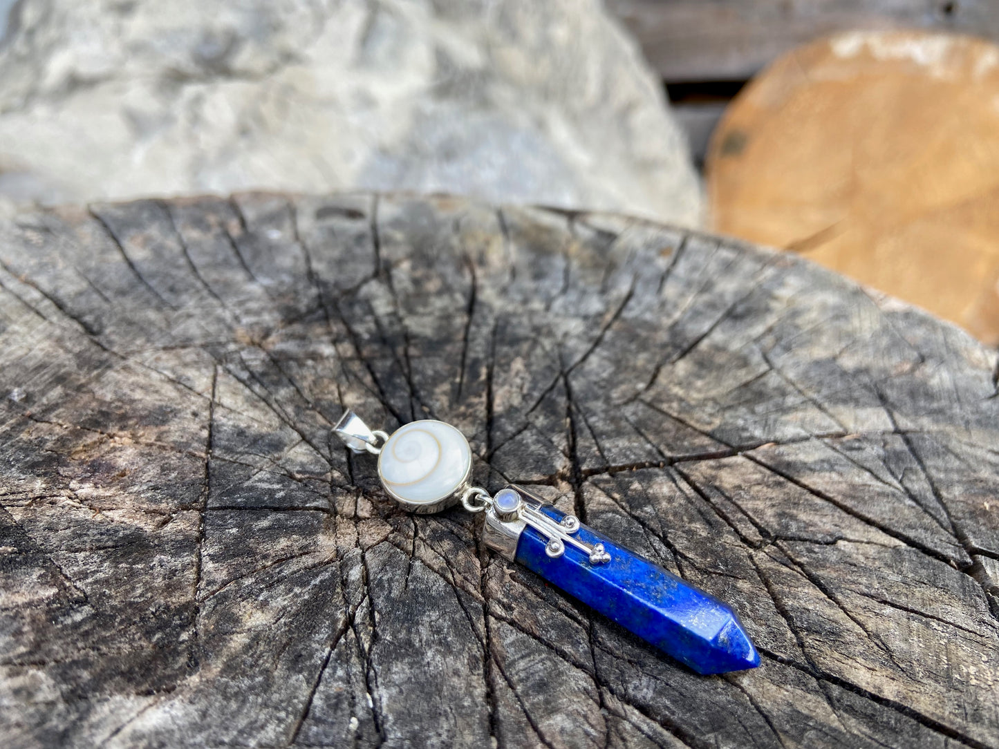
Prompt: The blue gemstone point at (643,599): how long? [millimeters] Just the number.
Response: 36

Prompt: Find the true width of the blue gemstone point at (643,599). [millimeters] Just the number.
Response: 9

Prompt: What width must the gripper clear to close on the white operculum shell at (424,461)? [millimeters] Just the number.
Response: 14

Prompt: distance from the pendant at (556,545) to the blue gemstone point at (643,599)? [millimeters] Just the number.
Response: 14

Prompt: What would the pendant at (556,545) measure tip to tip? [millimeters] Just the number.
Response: 68

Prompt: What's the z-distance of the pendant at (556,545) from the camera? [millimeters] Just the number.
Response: 134

